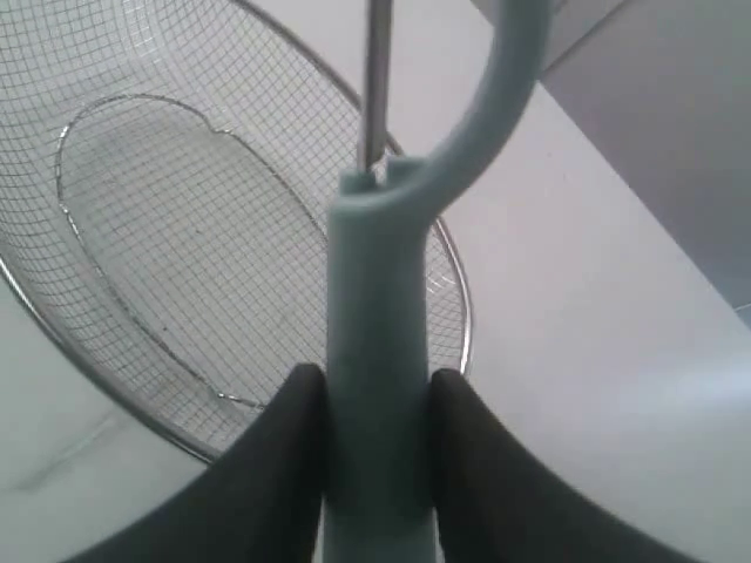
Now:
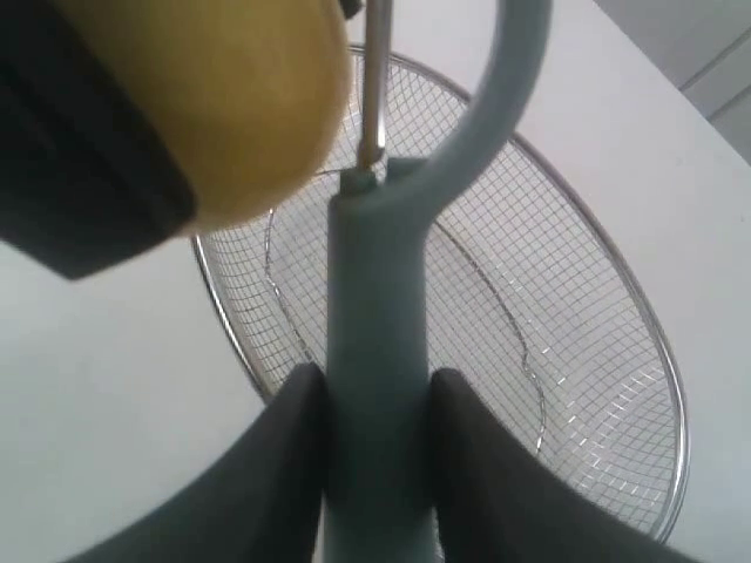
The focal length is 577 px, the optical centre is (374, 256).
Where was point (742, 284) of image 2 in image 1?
[544, 210]
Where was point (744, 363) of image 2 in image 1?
[542, 278]
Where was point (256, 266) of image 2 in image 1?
[44, 192]
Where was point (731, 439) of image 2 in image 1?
[527, 343]
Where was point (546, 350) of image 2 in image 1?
hidden
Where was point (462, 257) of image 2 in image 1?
[279, 184]
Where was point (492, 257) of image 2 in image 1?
[309, 184]
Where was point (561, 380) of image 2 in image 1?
hidden
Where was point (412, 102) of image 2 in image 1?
[217, 24]
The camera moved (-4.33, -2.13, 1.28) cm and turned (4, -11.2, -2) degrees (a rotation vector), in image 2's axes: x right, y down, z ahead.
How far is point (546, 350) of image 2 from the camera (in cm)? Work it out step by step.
Match in image 1: hidden, so can't triangulate
Estimated depth ≈ 35.9 cm
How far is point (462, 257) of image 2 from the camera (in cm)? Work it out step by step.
Match in image 1: (279, 184)
Lens distortion: small
Corrected for the turn = (279, 184) rotated by (-4, 11.2, 2) degrees = (395, 224)
Parallax in x = 395 − 462 = -67 px
Pixels from centre = 395 − 374 = 21 px
Depth = (focal length × move right − pixels from centre × move ahead) ÷ parallax = (577 × (-4.33) − 21 × 1.28) ÷ (-67) = (-2498.41 − 26.88) ÷ (-67) = -2525.29 ÷ (-67) = 37.7 cm
